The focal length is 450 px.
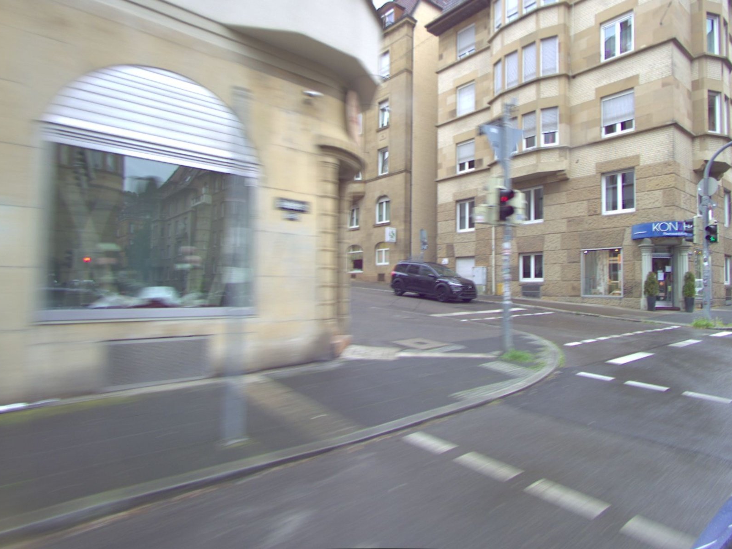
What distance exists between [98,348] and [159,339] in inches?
27.0

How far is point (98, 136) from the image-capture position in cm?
520

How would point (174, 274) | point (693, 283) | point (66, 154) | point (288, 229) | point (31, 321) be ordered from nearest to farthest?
point (31, 321)
point (66, 154)
point (174, 274)
point (288, 229)
point (693, 283)

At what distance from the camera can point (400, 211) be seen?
2972cm

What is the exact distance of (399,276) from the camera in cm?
2132

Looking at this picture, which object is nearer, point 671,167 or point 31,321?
point 31,321

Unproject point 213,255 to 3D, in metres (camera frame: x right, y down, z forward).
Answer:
(-2.15, -0.26, 6.54)

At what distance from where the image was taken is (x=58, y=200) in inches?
210

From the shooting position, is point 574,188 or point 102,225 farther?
point 574,188

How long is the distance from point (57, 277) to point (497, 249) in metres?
21.0

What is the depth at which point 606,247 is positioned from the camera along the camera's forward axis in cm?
1908

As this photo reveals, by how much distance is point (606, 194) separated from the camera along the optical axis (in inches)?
761

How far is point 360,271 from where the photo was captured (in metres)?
33.3

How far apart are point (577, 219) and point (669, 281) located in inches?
182

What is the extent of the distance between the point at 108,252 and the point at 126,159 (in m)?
1.18

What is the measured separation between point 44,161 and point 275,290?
2962 mm

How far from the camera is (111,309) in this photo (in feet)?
17.5

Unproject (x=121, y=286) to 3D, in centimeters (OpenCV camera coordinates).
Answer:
(-285, 13, 544)

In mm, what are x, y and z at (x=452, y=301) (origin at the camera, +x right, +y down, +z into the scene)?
(3708, 1115, 19200)

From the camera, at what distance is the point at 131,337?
5.36 metres

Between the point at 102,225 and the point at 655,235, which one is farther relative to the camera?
the point at 655,235

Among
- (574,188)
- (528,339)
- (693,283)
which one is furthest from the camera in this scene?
(574,188)

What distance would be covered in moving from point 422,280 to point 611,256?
8.32m
